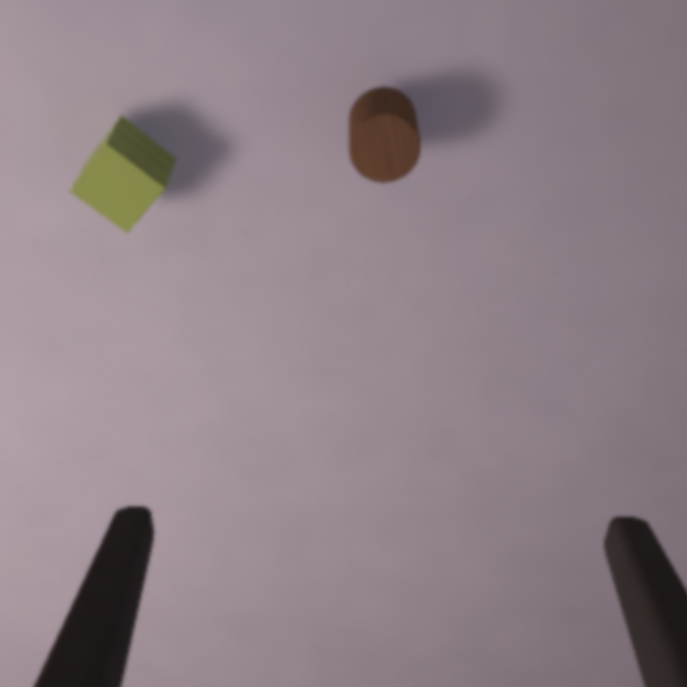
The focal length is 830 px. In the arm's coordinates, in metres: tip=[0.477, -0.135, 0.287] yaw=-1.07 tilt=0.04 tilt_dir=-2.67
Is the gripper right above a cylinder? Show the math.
Cylinder: at (384, 134)
Going straight down, the gripper lands at: (361, 84)
Offset right in the image ≈ 0.009 m
Offset up in the image ≈ -0.008 m
Image right, in the arm's axes = (cos(yaw), sin(yaw)) = (cos(-1.07), sin(-1.07)) = (0.480, -0.877)
Image up, in the arm's axes = (-sin(yaw), cos(yaw)) = (0.877, 0.480)
Move = offset right × image right + offset up × image up = 0.009 × (0.480, -0.877) + (-0.008) × (0.877, 0.480) = (-0.003, -0.012) m
Goal = tip + move = (0.477, -0.135) + (-0.003, -0.012) = (0.474, -0.147) m
Length of the move = √((-0.003)² + (-0.012)²) = 0.012 m
Lined up (within 0.02 m)? 0.012 < 0.02, so yes
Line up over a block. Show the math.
Block: at (123, 175)
Going straight down, the gripper lands at: (361, 84)
Offset right in the image ≈ -0.099 m
Offset up in the image ≈ -0.028 m
Image right, in the arm's axes = (cos(yaw), sin(yaw)) = (cos(-1.07), sin(-1.07)) = (0.480, -0.877)
Image up, in the arm's axes = (-sin(yaw), cos(yaw)) = (0.877, 0.480)
Move = offset right × image right + offset up × image up = -0.099 × (0.480, -0.877) + (-0.028) × (0.877, 0.480) = (-0.072, 0.073) m
Goal = tip + move = (0.477, -0.135) + (-0.072, 0.073) = (0.405, -0.062) m
Length of the move = √((-0.072)² + 0.073²) = 0.103 m
Lined up to begin with (within 0.02 m)? 0.103 ≥ 0.02, so no
